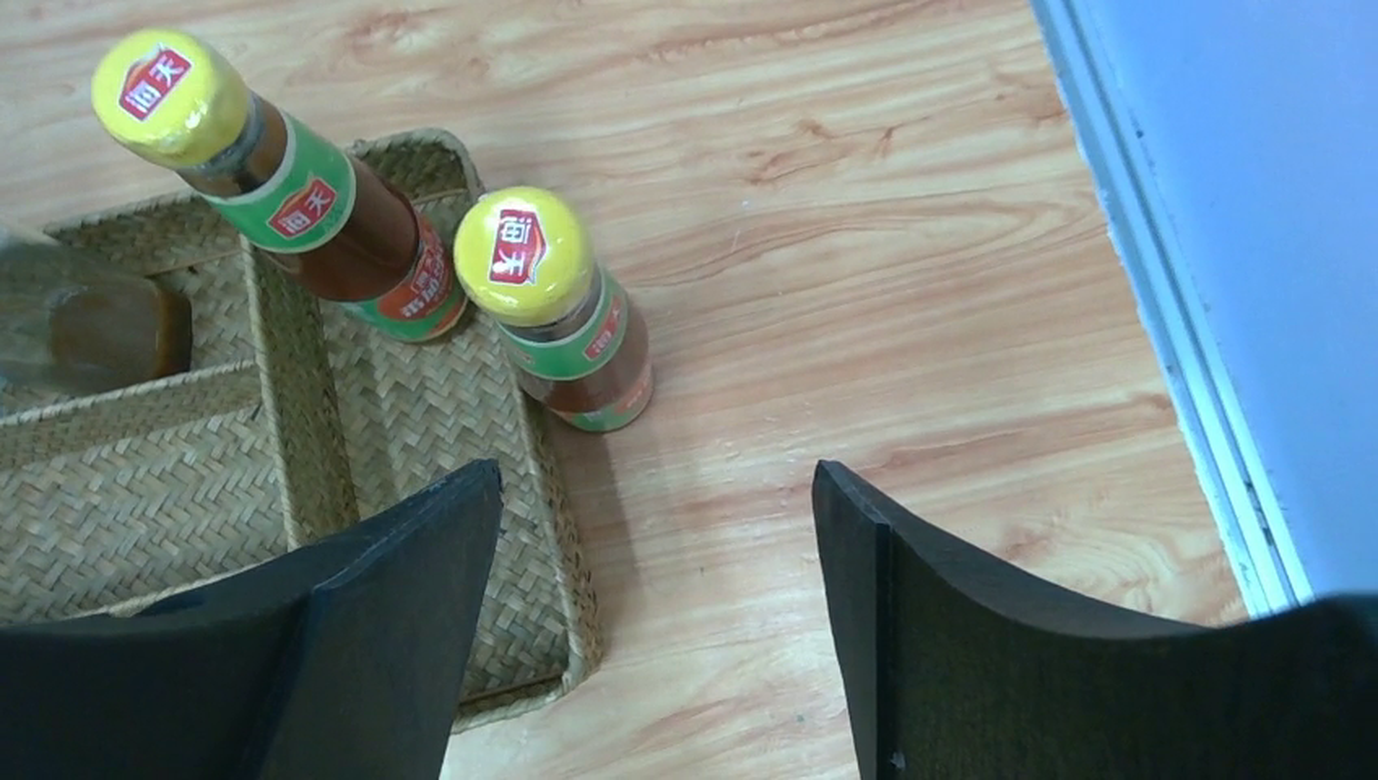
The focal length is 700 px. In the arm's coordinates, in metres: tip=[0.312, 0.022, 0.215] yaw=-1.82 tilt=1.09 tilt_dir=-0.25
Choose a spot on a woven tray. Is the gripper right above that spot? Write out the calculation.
Woven tray: pixel (174, 478)
Going straight down, the gripper lands at: (672, 516)
Offset right in the image ≈ -0.246 m
Offset up in the image ≈ 0.016 m
Image right, in the arm's axes = (cos(yaw), sin(yaw)) = (cos(-1.82), sin(-1.82)) = (-0.247, -0.969)
Image up, in the arm's axes = (-sin(yaw), cos(yaw)) = (0.969, -0.247)
Move = offset right * image right + offset up * image up = -0.246 * (-0.247, -0.969) + 0.016 * (0.969, -0.247) = (0.076, 0.234) m
Goal = tip + move = (0.312, 0.022) + (0.076, 0.234) = (0.388, 0.256) m
Distance to move = sqrt(0.076^2 + 0.234^2) = 0.246 m
Lined up (within 0.02 m)? 0.246 >= 0.02, so no
